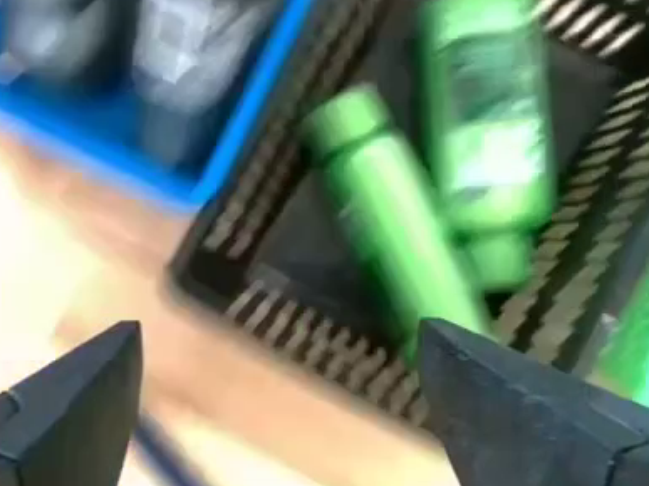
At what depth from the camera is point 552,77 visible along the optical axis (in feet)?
0.696

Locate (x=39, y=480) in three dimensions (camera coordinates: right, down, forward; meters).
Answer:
(-0.033, 0.027, 0.058)

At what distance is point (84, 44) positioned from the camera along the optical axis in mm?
166

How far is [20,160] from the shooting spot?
20.5cm

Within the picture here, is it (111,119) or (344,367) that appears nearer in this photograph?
(344,367)

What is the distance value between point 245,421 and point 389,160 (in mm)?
108

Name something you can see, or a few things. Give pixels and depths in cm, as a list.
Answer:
- basket (277,277): 20.4 cm

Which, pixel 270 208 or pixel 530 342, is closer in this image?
pixel 530 342

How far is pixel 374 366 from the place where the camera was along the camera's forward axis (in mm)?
182

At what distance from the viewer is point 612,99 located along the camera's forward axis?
0.688 feet

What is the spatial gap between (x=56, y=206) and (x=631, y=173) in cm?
19.8

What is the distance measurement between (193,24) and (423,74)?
9.1 cm

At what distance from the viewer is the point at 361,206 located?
17.3 centimetres

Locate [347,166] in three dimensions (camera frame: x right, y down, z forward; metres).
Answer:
(0.006, -0.024, 0.173)

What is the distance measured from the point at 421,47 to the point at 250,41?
0.071 meters

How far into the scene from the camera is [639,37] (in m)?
0.195

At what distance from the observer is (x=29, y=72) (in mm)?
169

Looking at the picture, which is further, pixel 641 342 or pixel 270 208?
pixel 270 208
